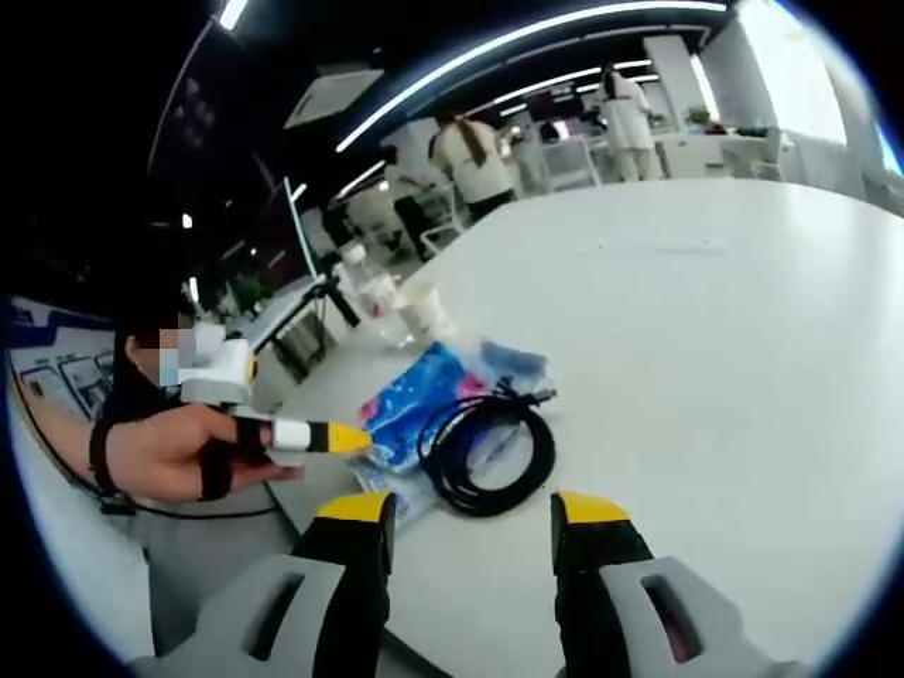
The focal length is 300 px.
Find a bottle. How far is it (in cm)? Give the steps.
Position in the image: (372, 281)
Endpoints: (360, 304), (394, 287)
Apparent size = √((394 - 360)² + (304 - 287)²) = 38 px
True size ≈ 5.9 cm
Distance from the camera = focal length · true size / apparent size = 300 · 5.9 / 38 = 46.6 cm
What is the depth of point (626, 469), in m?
0.186
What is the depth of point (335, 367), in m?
0.548
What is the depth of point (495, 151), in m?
1.840
